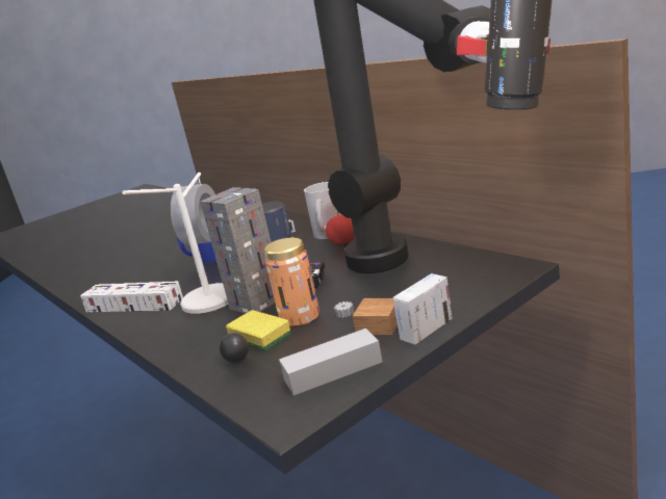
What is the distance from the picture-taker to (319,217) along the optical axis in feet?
4.233

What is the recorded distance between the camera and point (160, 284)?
117.5cm

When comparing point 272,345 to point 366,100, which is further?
point 366,100

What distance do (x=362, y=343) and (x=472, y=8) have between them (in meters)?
0.575

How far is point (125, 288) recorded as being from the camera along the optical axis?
3.904ft

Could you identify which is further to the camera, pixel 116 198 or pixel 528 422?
pixel 116 198

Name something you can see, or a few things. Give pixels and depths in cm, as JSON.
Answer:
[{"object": "block", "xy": [330, 361], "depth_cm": 81.8}, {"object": "box", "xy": [240, 246], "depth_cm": 101.9}, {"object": "sponge", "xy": [260, 329], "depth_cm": 95.1}]

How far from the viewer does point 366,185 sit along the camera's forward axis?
1071mm

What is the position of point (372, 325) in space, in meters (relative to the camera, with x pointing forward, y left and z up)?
(0.916, -0.057, -0.111)

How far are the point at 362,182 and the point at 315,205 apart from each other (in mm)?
243

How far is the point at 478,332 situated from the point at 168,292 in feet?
1.839

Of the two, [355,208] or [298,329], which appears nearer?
[298,329]

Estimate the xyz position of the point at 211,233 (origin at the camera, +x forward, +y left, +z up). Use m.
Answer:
(1.044, 0.201, 0.027)

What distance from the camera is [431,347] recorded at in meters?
0.858

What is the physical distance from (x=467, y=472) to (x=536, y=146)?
91.0cm

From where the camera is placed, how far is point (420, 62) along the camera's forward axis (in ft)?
4.448

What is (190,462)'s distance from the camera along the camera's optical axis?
6.323 ft

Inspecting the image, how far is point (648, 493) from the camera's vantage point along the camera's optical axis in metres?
1.491
